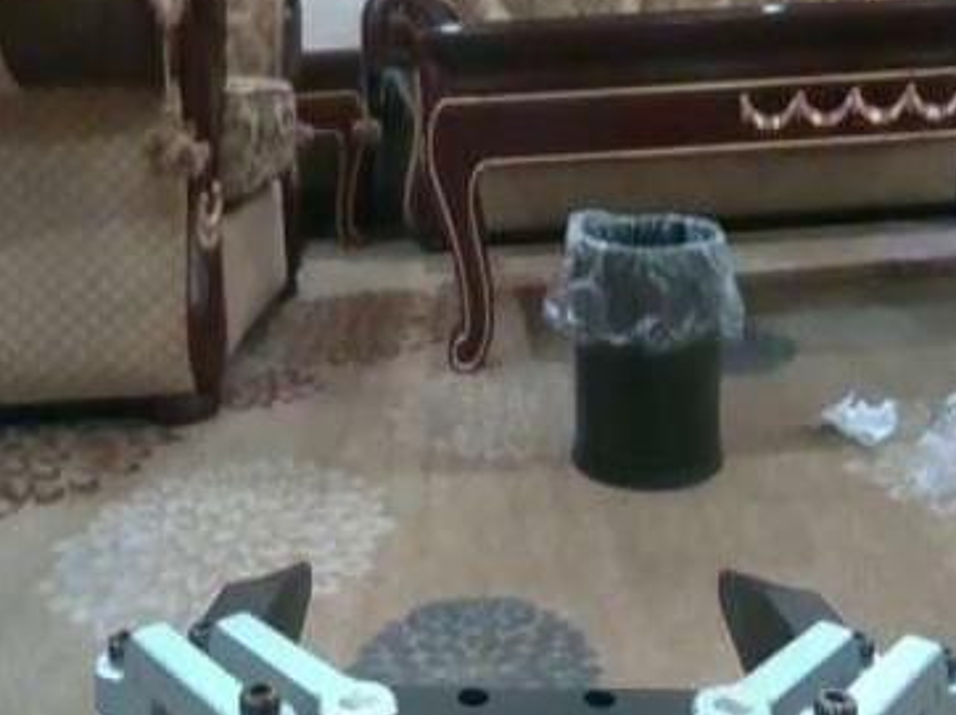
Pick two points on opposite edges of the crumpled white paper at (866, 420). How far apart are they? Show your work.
True size: about 11.2 cm
Edges: (819, 417), (898, 423)
Size in the image = sqrt((898 - 819)^2 + (423 - 417)^2) = 79 px
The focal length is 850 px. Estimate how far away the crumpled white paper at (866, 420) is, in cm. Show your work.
Depth = focal length * true size / size in the image = 850 * 11.2 / 79 = 120.5 cm
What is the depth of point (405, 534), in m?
1.112
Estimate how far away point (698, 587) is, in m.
0.957
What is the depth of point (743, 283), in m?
2.169
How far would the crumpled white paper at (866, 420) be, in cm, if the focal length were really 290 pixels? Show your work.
Depth = focal length * true size / size in the image = 290 * 11.2 / 79 = 41.1 cm
